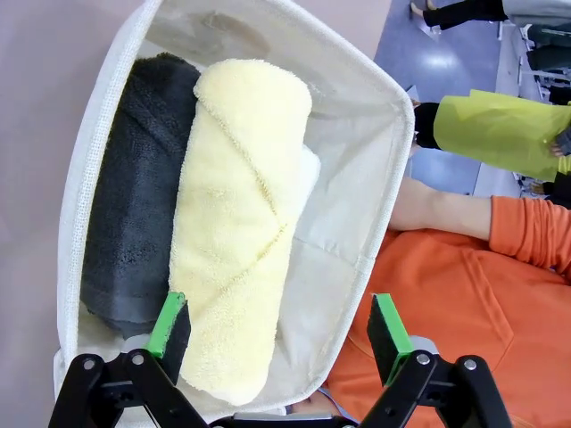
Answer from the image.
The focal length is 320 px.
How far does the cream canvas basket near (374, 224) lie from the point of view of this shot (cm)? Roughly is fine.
27 cm from the camera.
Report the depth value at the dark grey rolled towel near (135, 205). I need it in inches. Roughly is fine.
Estimated at 8 in.
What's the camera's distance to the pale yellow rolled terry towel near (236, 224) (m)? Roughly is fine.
I'd estimate 0.18 m.
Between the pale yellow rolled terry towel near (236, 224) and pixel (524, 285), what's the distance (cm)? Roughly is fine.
Around 46 cm.
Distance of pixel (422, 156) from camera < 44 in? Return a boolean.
False
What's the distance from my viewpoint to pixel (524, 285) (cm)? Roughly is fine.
That's 39 cm.
